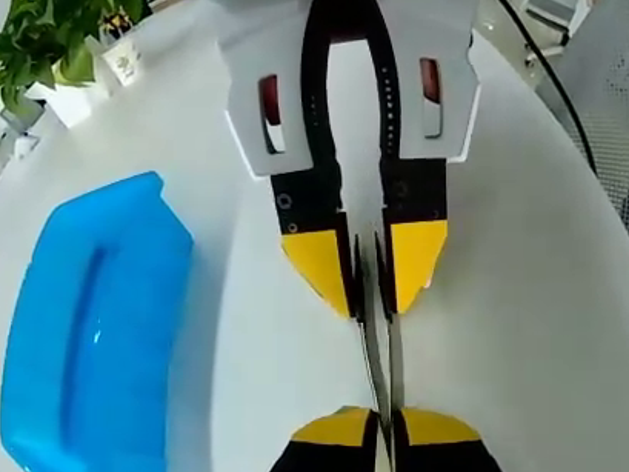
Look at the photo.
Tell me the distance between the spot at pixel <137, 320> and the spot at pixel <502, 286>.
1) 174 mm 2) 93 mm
1)
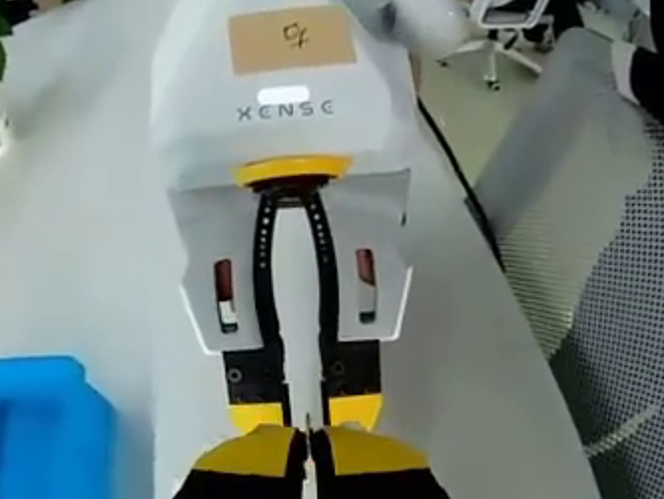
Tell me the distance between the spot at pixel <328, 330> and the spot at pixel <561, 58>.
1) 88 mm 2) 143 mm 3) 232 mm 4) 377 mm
3)
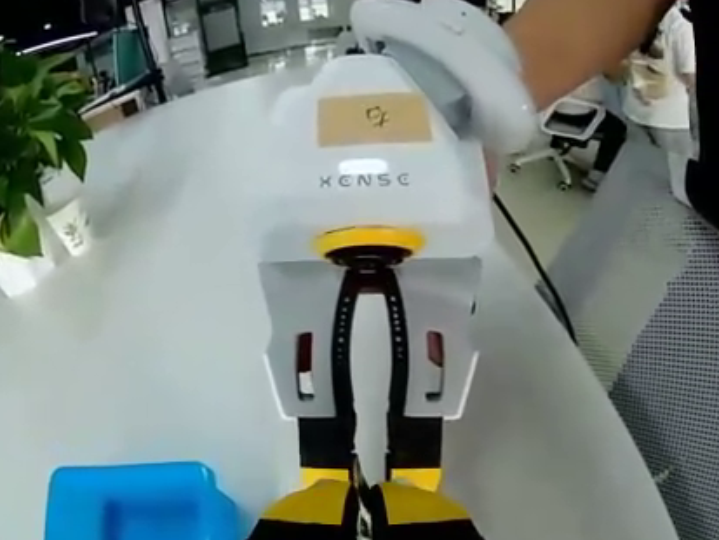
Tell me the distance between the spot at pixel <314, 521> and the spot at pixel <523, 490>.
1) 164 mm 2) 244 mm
1)
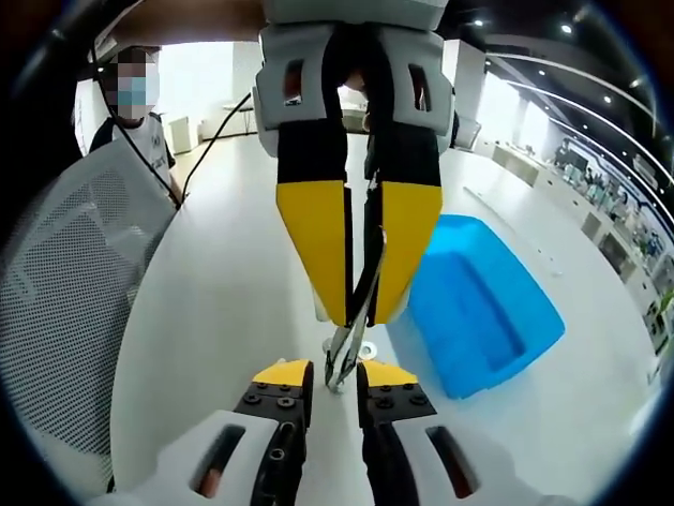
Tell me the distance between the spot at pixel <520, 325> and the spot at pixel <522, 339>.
15 mm
